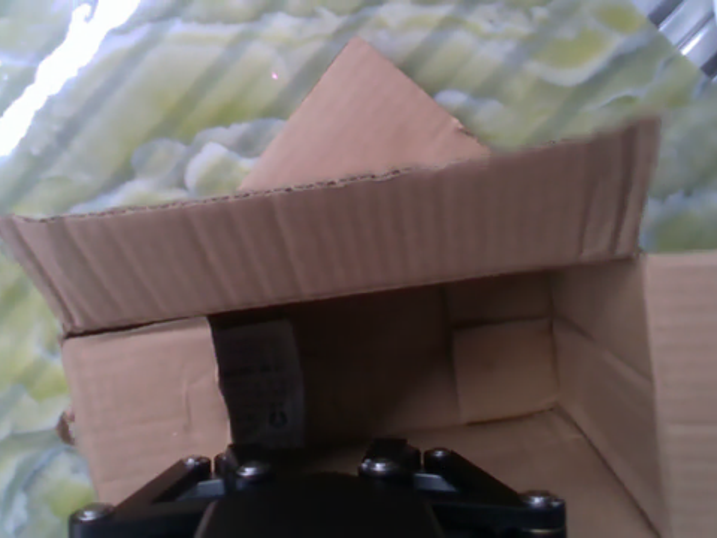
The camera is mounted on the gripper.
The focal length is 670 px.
**Question:** What depth does the camera see the spot at pixel (253, 82) at? Answer in a sentence.
**Answer:** The spot at pixel (253, 82) sits 383mm from the camera.

**Question:** ok so the spot at pixel (511, 239) and the spot at pixel (537, 278), which one is further away from the camera in this shot
Answer in a sentence.
**Answer:** In terms of distance to the camera, between the spot at pixel (511, 239) and the spot at pixel (537, 278) the larger belongs to the spot at pixel (537, 278).

**Question:** Tell me how far it is between the spot at pixel (537, 278) and the spot at pixel (550, 256). Answer in a sentence.
**Answer:** The actual distance between the spot at pixel (537, 278) and the spot at pixel (550, 256) is close to 142mm.

**Question:** how far the spot at pixel (253, 82) from the spot at pixel (289, 87)
Answer in a sentence.
**Answer:** The segment joining the spot at pixel (253, 82) and the spot at pixel (289, 87) has a length of 21mm.

**Question:** Where along the depth axis is the spot at pixel (48, 97), counting from the camera? Answer in a sentence.
**Answer:** From the lens, the spot at pixel (48, 97) is about 390mm away.

